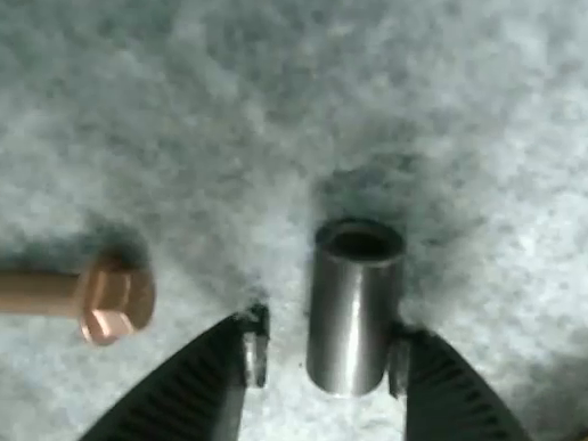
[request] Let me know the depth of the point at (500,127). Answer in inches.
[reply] Roughly 3.6 inches.
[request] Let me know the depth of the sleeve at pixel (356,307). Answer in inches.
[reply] Roughly 3.7 inches.
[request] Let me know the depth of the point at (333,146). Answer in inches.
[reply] Roughly 3.8 inches.
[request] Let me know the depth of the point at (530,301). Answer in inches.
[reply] Roughly 4.3 inches.
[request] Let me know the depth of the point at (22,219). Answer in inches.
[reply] Roughly 4.4 inches.
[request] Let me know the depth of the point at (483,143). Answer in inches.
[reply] Roughly 3.7 inches.
